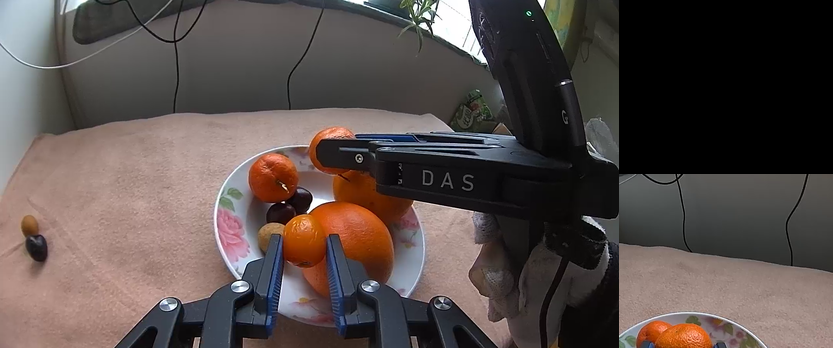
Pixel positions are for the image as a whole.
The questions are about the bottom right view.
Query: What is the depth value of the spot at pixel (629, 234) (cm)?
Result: 52.6 cm from the camera.
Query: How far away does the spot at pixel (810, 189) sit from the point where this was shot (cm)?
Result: It's 33.4 cm away.
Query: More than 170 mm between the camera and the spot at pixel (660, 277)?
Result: Yes.
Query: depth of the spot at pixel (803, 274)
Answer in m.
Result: Roughly 0.277 m from the viewpoint.
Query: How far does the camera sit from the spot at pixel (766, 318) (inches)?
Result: Roughly 8.8 in.
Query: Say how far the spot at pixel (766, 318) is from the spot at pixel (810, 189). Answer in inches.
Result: About 9.9 in.
